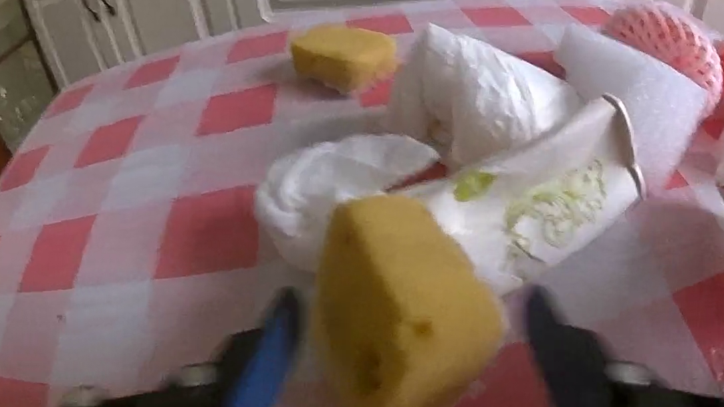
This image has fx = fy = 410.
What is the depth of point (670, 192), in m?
0.195
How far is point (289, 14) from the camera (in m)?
0.681
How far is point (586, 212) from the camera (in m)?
0.148
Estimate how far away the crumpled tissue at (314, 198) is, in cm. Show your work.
True size ≈ 5.6 cm
Edges: (270, 237), (388, 134)
Apparent size = √((388 - 270)² + (237 - 134)²) = 157 px
Depth = focal length × true size / apparent size = 410 × 5.6 / 157 = 14.6 cm
